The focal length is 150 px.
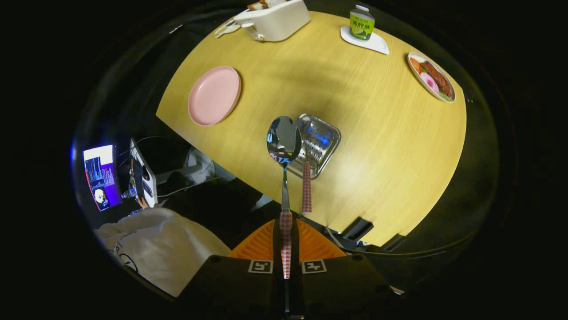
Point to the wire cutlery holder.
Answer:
(321, 142)

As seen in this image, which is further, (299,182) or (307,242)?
(299,182)

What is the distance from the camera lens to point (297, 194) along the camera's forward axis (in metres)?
0.343

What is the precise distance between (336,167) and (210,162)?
55.76 inches

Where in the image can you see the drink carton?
(362,23)

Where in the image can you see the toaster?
(275, 20)

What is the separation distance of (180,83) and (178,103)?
0.109 m

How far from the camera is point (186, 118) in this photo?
387 millimetres

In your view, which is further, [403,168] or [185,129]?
[185,129]

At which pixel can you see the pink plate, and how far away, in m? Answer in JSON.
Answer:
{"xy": [214, 96], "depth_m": 0.339}

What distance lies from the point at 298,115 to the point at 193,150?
1.554 meters

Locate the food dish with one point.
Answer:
[432, 78]

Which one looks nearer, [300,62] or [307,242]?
[307,242]

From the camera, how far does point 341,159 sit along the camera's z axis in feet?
0.984

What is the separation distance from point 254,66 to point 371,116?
0.336 meters

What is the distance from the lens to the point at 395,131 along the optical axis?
0.257 m

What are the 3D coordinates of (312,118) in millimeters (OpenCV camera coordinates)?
(53, -117, 294)

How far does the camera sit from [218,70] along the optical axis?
11.93 inches

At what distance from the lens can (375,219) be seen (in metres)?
0.304

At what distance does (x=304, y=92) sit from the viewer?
0.290m

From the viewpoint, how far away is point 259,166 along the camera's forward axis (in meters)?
0.354

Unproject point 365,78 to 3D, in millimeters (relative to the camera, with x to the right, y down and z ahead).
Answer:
(187, -239, 249)
